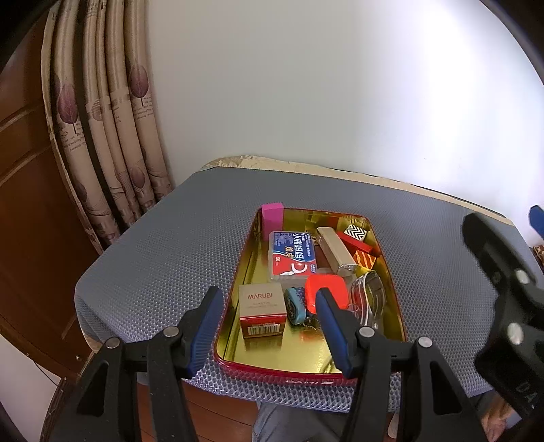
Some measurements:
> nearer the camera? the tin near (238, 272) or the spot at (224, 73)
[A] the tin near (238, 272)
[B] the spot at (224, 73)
[A] the tin near (238, 272)
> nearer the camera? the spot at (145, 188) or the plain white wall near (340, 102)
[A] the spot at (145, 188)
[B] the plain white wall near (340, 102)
[B] the plain white wall near (340, 102)
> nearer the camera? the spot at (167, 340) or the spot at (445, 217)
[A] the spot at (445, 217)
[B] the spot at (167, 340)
[B] the spot at (167, 340)
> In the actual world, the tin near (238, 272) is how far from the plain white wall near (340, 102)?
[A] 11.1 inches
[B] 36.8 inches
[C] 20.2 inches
[C] 20.2 inches
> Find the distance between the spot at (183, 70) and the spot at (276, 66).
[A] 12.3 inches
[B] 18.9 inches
[A] 12.3 inches
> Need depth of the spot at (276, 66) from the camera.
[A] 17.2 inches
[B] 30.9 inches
[A] 17.2 inches
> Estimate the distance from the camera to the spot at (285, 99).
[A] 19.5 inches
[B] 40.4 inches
[A] 19.5 inches
